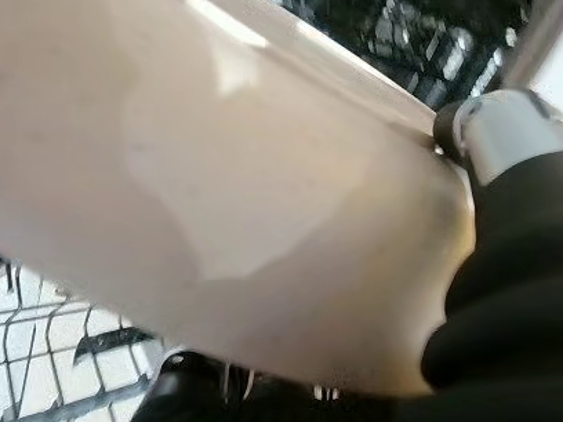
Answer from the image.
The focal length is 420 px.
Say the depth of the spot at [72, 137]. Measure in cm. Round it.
8 centimetres
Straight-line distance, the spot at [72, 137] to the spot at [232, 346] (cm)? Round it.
5 centimetres
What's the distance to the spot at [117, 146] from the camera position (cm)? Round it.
8 centimetres
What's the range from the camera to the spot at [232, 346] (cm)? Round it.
8 centimetres
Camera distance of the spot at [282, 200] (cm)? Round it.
8 centimetres
